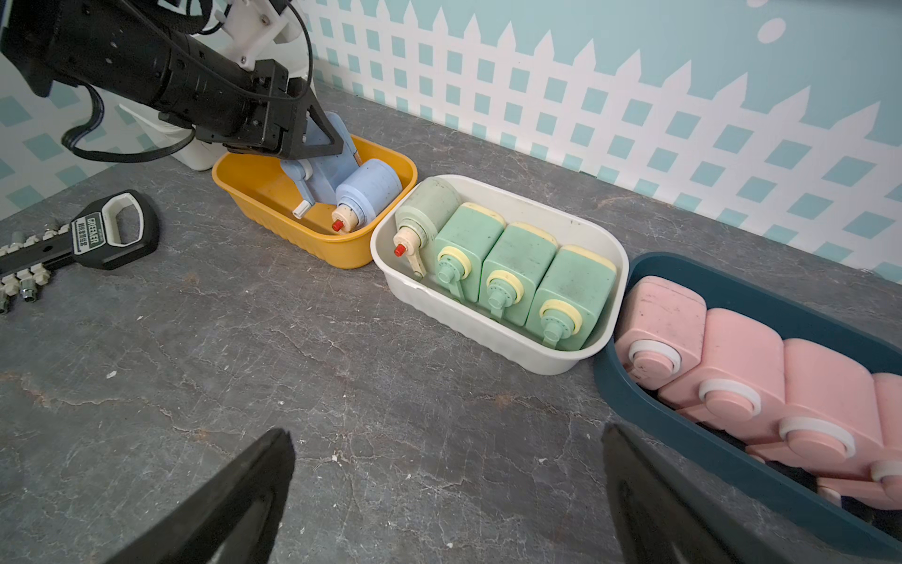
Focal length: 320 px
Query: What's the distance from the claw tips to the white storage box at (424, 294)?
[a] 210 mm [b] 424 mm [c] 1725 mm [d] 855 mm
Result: [a] 210 mm
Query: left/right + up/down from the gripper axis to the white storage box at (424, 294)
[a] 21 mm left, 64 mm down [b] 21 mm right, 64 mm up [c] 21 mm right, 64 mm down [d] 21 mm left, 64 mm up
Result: [a] 21 mm left, 64 mm down
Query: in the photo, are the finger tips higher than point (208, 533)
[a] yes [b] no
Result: [a] yes
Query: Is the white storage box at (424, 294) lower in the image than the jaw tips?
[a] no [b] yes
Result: [a] no
